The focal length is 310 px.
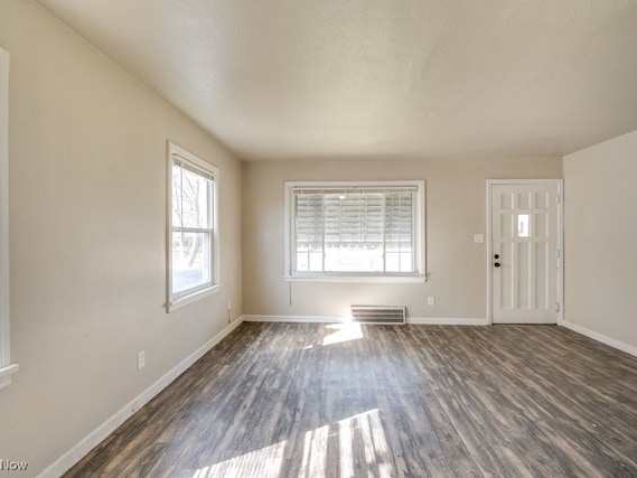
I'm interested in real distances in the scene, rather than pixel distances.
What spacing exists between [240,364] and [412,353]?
6.02 ft

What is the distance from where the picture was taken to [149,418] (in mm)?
2171

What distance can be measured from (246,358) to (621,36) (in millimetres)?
3738

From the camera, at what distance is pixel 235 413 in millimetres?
2215

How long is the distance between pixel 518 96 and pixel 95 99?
302 centimetres

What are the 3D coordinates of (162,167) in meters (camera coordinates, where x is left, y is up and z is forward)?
(1.32, 0.61, 2.63)

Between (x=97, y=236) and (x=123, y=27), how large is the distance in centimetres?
120

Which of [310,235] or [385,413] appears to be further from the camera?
[310,235]

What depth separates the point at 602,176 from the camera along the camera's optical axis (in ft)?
11.8

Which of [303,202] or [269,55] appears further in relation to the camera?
[303,202]

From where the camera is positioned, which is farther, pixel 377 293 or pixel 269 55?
pixel 377 293

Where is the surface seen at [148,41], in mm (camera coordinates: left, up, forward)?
(986, 1143, 1802)

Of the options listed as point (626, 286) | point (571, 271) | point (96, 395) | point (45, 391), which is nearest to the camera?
point (45, 391)

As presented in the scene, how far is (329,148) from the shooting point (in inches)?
154

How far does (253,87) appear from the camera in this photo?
2306 millimetres

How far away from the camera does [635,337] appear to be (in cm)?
319

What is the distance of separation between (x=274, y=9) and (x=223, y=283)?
10.2ft

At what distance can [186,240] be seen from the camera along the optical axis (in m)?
3.15

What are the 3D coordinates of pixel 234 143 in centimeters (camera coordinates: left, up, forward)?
(103, 116, 378)

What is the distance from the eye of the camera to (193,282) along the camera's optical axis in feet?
10.8

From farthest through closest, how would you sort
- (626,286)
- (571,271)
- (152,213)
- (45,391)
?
(571,271) > (626,286) > (152,213) > (45,391)

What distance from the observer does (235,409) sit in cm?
227

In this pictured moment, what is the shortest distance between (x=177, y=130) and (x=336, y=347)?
110 inches
